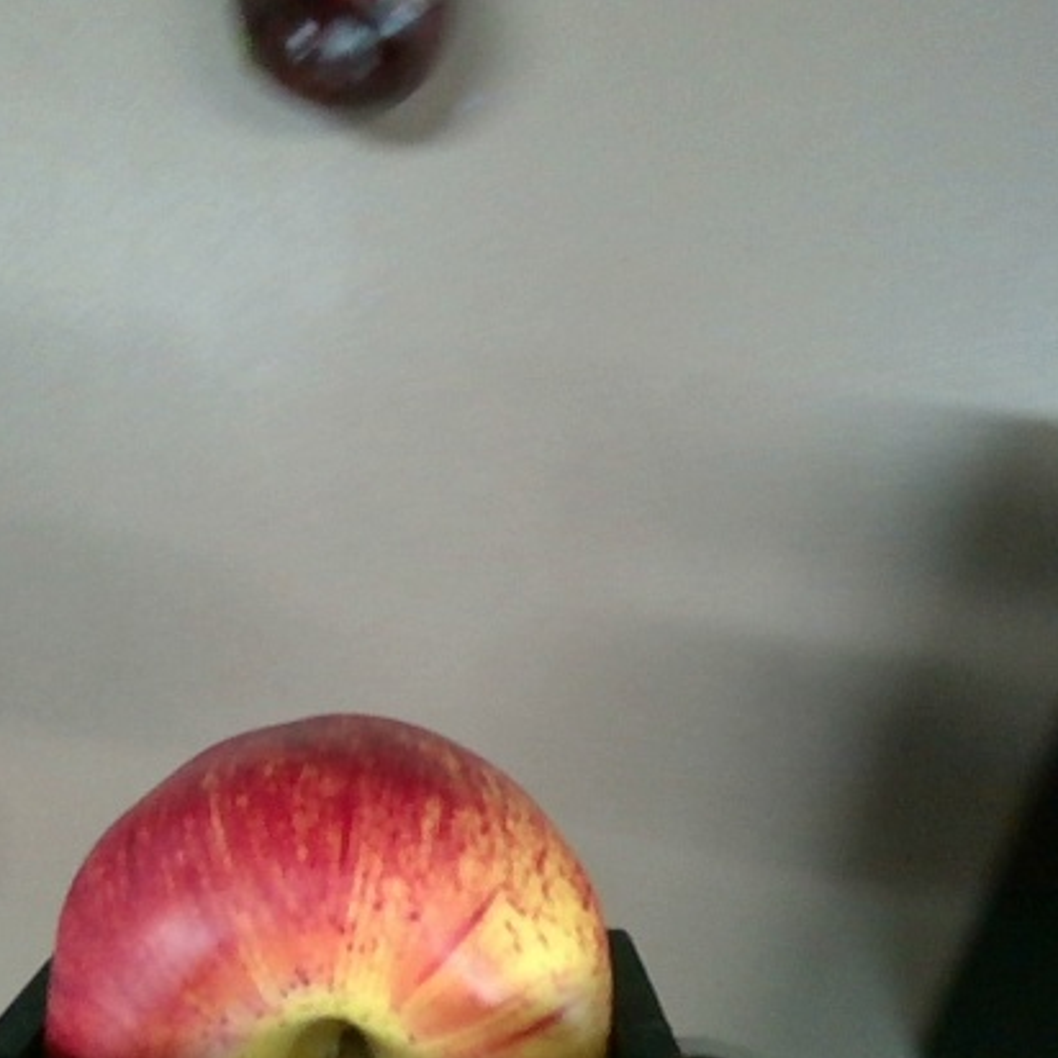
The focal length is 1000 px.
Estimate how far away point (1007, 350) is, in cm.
28.7
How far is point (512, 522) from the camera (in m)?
0.320
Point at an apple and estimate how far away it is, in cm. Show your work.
Pixel: (329, 1000)
Edge pixels: (52, 971), (607, 971)
Size in the image = 607 - 52 = 555 px
Actual size ≈ 6.8 cm
Depth = focal length * actual size / size in the image = 1000 * 6.8 / 555 = 12.3 cm
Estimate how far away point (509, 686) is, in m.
0.333
